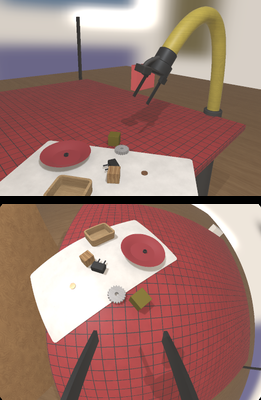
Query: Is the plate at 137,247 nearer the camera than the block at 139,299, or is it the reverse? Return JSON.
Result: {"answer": "block"}
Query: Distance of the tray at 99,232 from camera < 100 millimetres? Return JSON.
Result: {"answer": false}
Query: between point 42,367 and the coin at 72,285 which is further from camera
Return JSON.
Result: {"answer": "point 42,367"}
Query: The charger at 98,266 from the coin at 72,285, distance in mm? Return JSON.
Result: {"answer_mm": 91}
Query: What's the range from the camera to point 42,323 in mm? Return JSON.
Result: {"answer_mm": 514}
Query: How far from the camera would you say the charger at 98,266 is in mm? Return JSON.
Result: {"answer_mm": 251}
